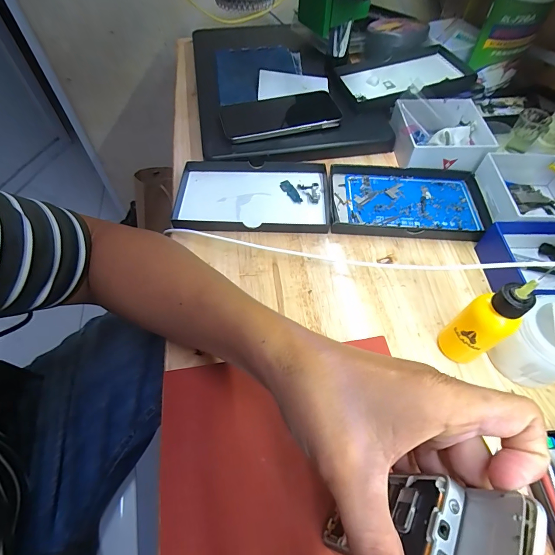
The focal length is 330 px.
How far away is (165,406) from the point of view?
27.0cm

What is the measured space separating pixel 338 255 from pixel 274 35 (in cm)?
50.3

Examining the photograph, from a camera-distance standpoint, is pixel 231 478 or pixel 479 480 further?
pixel 231 478

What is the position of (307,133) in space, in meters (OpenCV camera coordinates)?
(0.039, -0.189, 0.439)

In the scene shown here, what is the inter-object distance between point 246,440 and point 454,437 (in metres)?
0.155

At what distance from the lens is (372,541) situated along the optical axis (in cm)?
13.6

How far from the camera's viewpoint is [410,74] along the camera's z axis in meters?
0.530

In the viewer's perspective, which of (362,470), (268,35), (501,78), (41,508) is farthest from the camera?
(268,35)

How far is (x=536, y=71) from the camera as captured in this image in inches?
19.80

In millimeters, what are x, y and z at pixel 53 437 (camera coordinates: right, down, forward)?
(-265, 189, 395)

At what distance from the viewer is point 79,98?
91.8cm

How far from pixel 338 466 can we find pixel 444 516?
54 millimetres

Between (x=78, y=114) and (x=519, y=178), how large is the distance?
43.56 inches

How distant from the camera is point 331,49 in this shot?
49.0cm

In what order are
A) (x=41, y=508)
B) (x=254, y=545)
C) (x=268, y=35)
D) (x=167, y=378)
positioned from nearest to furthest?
(x=254, y=545) → (x=167, y=378) → (x=41, y=508) → (x=268, y=35)

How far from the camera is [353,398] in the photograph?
15.6cm

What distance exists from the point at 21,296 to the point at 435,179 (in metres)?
0.446

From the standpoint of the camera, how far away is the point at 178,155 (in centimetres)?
45.3

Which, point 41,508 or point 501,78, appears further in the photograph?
point 501,78

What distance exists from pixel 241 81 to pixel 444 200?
0.356m

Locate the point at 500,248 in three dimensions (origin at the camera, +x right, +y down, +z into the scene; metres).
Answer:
(0.234, -0.031, 0.351)

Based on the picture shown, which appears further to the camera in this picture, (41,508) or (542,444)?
(41,508)

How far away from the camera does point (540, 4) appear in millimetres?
429
